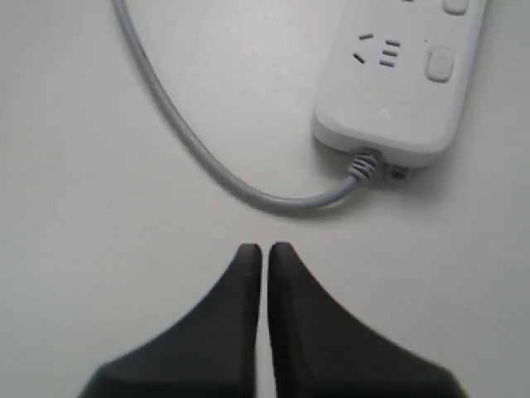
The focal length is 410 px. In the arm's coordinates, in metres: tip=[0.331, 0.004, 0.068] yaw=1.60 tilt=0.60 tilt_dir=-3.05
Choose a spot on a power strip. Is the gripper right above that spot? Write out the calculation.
Power strip: pixel (392, 89)
Where the gripper would land: (273, 286)
Gap right in the picture ≈ 0.061 m
Gap up in the picture ≈ 0.098 m
Picture right, in the arm's axes = (cos(yaw), sin(yaw)) = (cos(1.60), sin(1.60)) = (-0.029, 1.000)
Picture up, in the arm's axes = (-sin(yaw), cos(yaw)) = (-1.000, -0.029)
Move = gap right * picture right + gap up * picture up = 0.061 * (-0.029, 1.000) + 0.098 * (-1.000, -0.029) = (-0.100, 0.058) m
Goal = tip + move = (0.331, 0.004) + (-0.100, 0.058) = (0.231, 0.062) m
Length of the move = sqrt((-0.100)^2 + 0.058^2) = 0.116 m
Lined up (within 0.02 m)? 0.116 >= 0.02, so no
